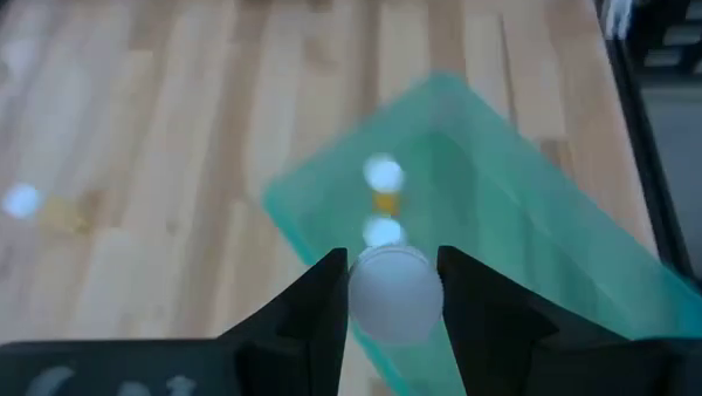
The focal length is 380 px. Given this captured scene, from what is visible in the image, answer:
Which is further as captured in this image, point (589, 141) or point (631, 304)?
point (589, 141)

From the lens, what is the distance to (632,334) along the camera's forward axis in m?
0.282

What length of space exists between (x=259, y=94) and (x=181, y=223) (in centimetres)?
15.4

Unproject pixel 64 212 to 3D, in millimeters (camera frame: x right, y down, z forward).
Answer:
(-281, 14, 373)

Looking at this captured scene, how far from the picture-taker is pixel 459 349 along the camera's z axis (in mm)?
88

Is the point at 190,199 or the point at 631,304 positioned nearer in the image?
the point at 631,304

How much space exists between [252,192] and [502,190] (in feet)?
0.756

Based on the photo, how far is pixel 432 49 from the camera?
0.400 m

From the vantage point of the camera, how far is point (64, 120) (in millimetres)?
417

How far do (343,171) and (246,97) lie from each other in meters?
0.139

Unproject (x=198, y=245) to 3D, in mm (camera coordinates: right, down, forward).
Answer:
(-139, 43, 347)

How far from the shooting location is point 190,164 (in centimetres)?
37.9

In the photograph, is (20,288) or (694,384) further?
(20,288)

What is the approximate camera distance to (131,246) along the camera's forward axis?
0.353 meters

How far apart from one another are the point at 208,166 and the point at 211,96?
0.084 m

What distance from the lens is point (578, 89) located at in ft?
1.195

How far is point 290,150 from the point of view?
1.225ft

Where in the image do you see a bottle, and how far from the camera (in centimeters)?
[391, 299], 9.9 centimeters
